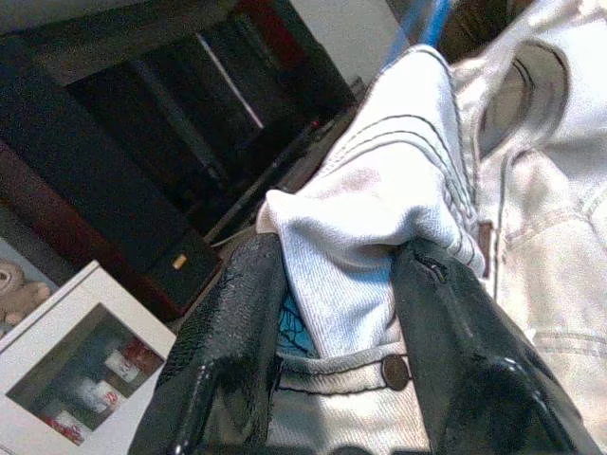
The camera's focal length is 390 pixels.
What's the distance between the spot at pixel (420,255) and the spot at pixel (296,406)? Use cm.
around 4.4 cm
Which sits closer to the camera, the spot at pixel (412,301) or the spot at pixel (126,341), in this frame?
the spot at pixel (412,301)
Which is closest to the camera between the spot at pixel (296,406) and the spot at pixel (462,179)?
the spot at pixel (296,406)
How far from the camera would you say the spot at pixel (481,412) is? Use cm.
around 6.1 cm
